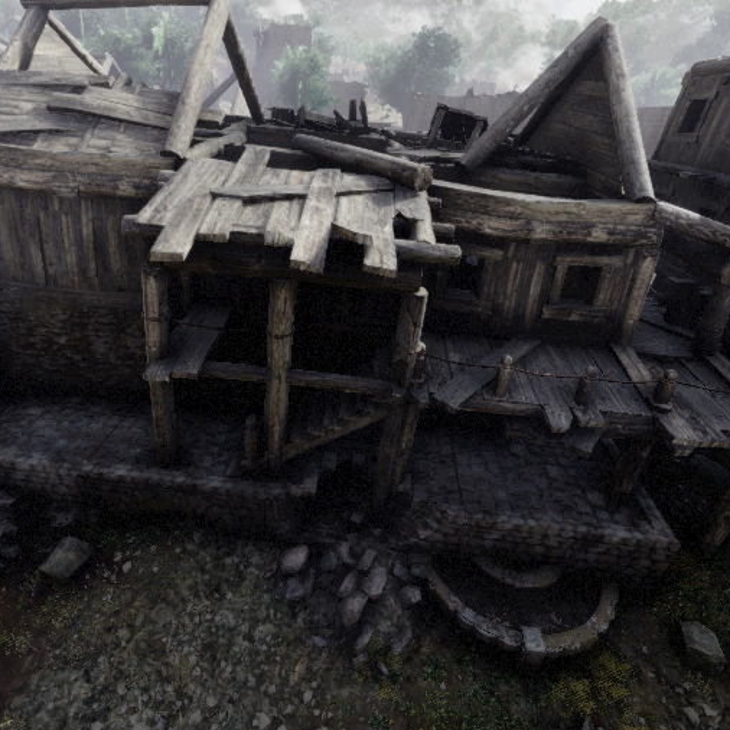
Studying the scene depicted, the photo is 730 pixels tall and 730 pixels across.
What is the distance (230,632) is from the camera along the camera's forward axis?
8540 millimetres

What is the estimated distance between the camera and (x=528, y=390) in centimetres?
905

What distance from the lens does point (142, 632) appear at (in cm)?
835

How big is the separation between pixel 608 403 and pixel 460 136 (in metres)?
9.35

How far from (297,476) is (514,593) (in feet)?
16.1

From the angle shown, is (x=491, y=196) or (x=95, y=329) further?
(x=95, y=329)

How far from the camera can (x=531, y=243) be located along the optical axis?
378 inches

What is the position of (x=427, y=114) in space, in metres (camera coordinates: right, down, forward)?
(5.88, -24.01, 44.37)

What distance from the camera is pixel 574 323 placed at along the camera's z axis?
1053 centimetres

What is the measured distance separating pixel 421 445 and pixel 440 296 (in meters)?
3.57

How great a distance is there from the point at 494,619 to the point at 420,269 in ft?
21.9

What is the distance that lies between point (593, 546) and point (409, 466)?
382 centimetres

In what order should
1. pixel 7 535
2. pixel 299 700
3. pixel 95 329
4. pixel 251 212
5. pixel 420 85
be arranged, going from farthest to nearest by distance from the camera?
pixel 420 85
pixel 95 329
pixel 7 535
pixel 299 700
pixel 251 212

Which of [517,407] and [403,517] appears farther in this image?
[403,517]

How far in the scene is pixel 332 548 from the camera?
9.58 metres

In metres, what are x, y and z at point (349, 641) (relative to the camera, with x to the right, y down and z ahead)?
(-0.31, 5.09, 8.60)

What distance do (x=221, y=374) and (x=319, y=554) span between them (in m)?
4.30

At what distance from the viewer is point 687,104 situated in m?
15.1

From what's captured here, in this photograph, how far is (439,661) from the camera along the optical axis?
859 centimetres

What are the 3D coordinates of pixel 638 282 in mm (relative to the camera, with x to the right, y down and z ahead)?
(5590, -1719, 9906)

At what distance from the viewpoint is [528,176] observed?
1127cm

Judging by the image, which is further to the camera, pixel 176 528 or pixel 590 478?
pixel 590 478

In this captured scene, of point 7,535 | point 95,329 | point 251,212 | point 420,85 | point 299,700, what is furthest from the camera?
point 420,85
